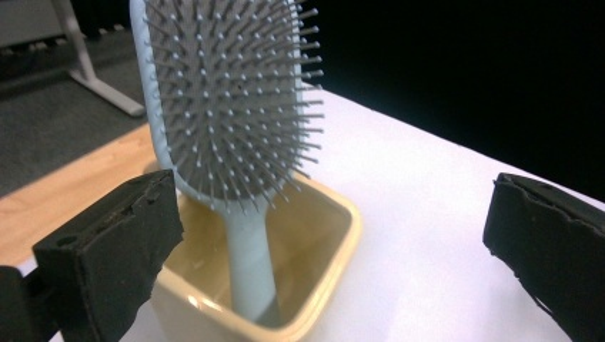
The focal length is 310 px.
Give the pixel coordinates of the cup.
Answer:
(336, 235)

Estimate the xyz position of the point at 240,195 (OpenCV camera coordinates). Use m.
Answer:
(-0.028, 0.011, 0.138)

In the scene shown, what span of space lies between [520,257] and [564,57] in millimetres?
470

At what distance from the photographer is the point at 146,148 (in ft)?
1.18

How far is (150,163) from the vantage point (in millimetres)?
342

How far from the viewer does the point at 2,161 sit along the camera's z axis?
1.12 meters

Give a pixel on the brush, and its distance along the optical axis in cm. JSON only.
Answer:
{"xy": [234, 106], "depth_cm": 11.9}

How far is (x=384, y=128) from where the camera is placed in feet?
1.37

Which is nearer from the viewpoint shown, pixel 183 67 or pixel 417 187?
pixel 183 67

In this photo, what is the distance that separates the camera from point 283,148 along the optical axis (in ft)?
0.47

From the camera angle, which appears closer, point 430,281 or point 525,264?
point 525,264

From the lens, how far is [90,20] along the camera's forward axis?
1827 millimetres

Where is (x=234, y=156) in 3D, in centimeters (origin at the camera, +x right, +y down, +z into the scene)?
(-2.8, -0.6, 12.6)

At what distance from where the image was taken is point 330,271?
0.13 m

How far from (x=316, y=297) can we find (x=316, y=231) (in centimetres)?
6.4

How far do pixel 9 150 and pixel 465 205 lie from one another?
1.53 m

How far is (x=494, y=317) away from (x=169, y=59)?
0.29 meters

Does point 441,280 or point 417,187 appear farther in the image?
point 417,187

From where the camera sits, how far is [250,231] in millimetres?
153
